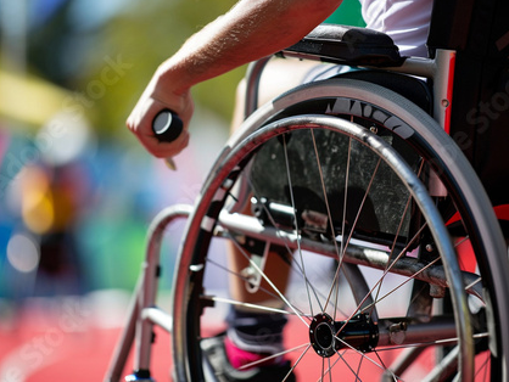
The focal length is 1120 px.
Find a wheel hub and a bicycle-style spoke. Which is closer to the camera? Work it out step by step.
Wheel hub: at (342, 333), depth ≈ 125.7 cm
Bicycle-style spoke: at (296, 223), depth ≈ 139.5 cm
Compare the depths: 125.7 < 139.5
Answer: wheel hub
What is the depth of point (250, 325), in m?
1.618
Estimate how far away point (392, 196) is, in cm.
129.6
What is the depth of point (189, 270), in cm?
147.0
